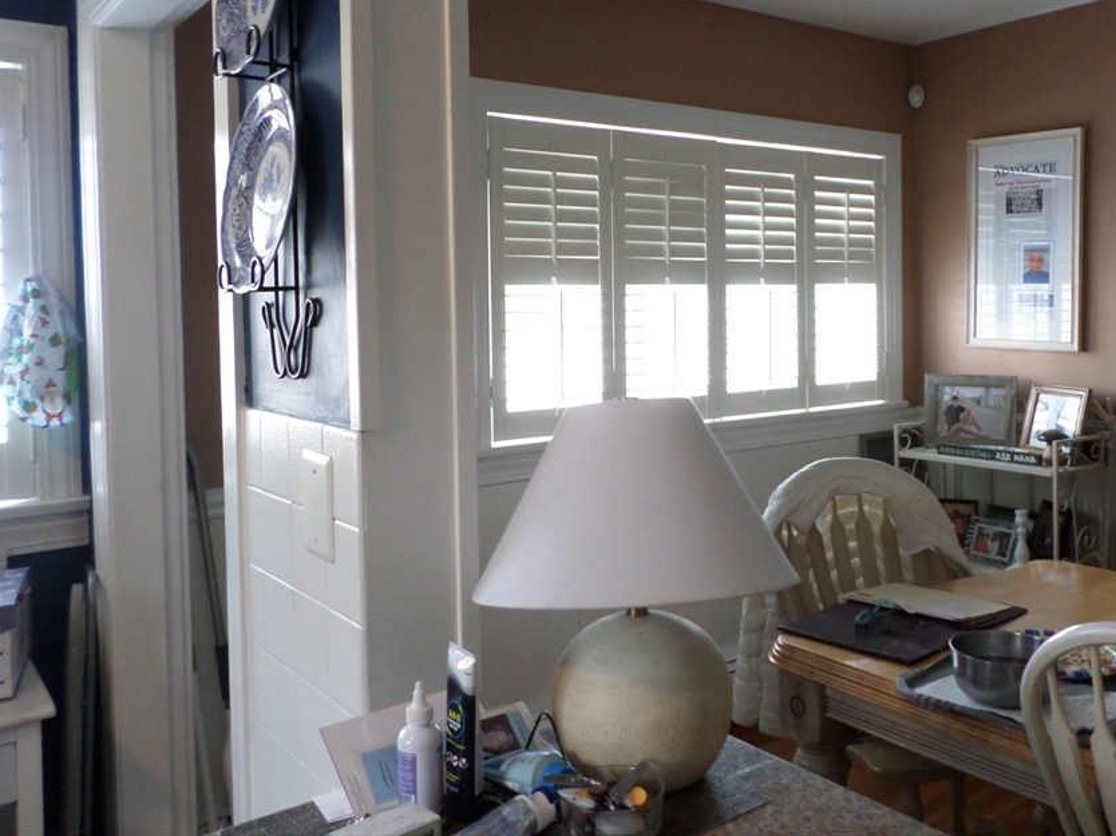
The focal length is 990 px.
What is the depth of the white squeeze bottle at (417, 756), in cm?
104.0
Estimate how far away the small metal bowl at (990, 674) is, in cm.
164.3
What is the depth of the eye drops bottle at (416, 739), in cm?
104.0
